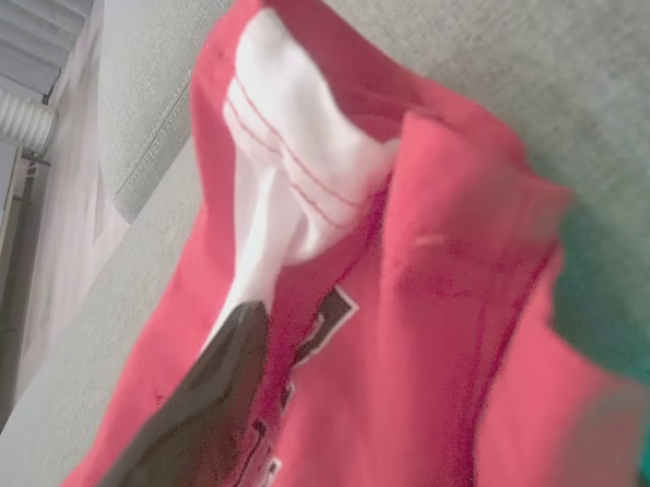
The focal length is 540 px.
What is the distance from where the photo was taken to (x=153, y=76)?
46.6cm

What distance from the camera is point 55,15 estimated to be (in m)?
3.531

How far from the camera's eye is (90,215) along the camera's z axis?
1985 mm

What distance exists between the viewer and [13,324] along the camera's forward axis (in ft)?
8.253

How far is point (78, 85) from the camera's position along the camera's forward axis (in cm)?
303.2

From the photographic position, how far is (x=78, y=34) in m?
3.638

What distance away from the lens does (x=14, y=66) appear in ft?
12.204

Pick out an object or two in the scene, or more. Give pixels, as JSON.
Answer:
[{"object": "shorts", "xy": [433, 218]}]
